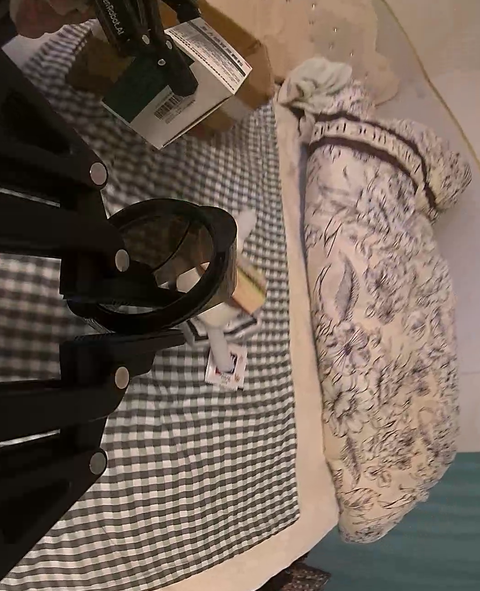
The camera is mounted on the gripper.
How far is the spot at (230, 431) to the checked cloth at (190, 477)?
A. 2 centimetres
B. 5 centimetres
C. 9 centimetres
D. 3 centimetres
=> C
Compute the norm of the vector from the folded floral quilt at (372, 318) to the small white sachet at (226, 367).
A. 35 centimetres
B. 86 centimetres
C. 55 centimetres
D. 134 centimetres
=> A
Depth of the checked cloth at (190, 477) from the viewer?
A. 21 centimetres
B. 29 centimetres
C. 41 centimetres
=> B
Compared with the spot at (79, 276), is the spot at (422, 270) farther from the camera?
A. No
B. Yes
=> B
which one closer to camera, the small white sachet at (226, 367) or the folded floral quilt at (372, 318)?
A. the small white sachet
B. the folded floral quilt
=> A
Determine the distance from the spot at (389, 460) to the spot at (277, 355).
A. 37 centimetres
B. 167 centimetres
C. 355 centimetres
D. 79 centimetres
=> A
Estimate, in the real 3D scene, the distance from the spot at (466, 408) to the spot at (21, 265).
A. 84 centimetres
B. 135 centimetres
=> B
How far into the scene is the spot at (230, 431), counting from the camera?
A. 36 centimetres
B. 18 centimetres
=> A
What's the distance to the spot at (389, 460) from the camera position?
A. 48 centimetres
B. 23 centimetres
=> A
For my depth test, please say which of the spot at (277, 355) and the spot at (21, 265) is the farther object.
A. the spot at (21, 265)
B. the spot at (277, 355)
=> B
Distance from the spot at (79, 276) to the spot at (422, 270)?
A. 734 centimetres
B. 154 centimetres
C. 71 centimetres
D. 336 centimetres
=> C
